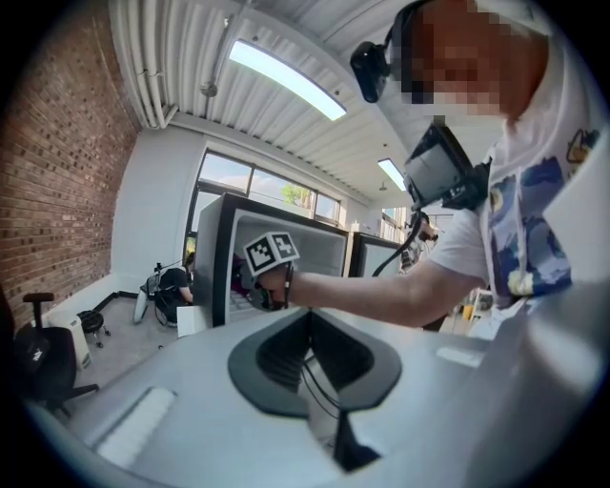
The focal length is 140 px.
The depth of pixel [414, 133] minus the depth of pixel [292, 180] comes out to -5 feet.
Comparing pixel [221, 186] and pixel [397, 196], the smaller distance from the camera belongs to pixel [221, 186].
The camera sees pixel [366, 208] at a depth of 14 feet.
